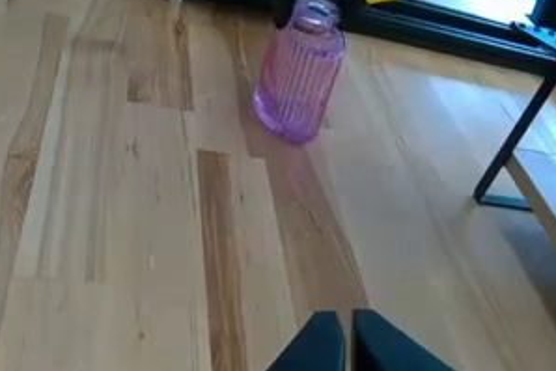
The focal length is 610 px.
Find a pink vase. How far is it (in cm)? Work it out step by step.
Location: (306, 47)
Opposite edges: (278, 133), (322, 0)
Span in pixels = √((322 − 278)² + (133 − 0)²) = 140 px
True span ≈ 9.1 cm
Depth = focal length × true span ÷ span in pixels = 610 × 9.1 ÷ 140 = 39.6 cm
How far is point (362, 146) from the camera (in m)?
0.441
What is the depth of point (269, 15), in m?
0.550
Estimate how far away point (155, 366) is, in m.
0.260
